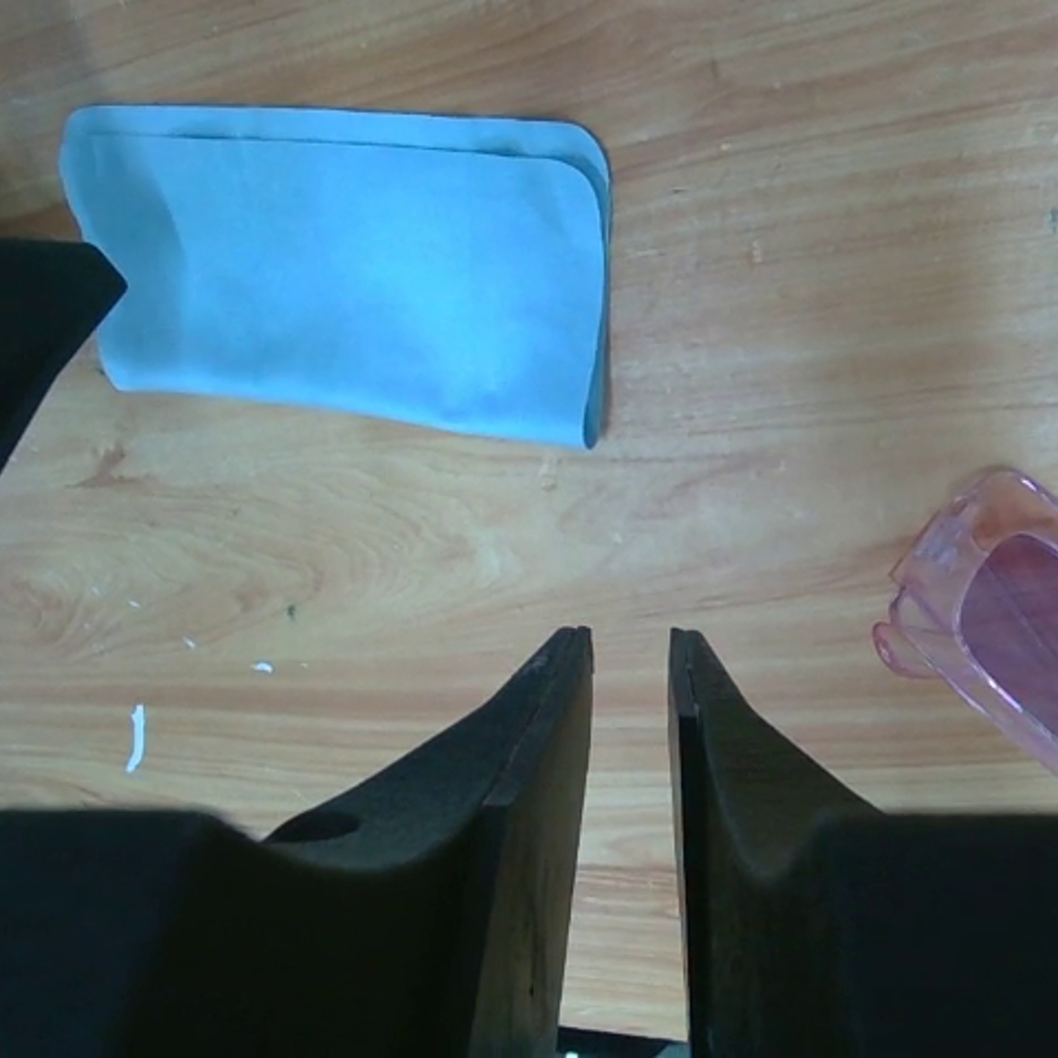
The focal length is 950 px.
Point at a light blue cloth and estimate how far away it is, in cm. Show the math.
Pixel: (360, 254)
Endpoints: (326, 406), (340, 113)
Span in pixels = √((340 - 326)² + (406 - 113)²) = 293 px
Physical span ≈ 6.7 cm
Distance from the camera = focal length × physical span / span in pixels = 950 × 6.7 / 293 = 21.7 cm
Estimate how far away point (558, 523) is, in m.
0.230
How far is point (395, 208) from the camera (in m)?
0.209
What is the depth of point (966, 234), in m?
0.178
